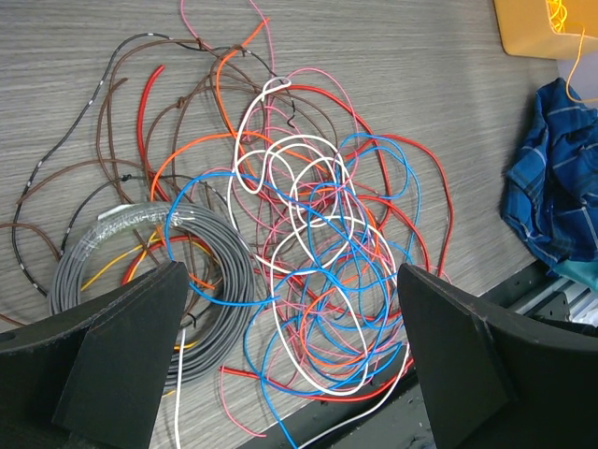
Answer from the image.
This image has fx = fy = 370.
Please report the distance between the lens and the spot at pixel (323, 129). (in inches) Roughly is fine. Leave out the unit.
13

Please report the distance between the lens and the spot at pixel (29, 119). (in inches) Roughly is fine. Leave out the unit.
8

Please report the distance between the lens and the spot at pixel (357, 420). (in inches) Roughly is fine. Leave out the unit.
12

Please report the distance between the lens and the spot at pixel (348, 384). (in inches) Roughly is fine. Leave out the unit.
12

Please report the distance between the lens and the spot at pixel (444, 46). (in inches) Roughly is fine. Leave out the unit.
17

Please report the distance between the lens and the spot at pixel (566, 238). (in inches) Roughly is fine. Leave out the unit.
18

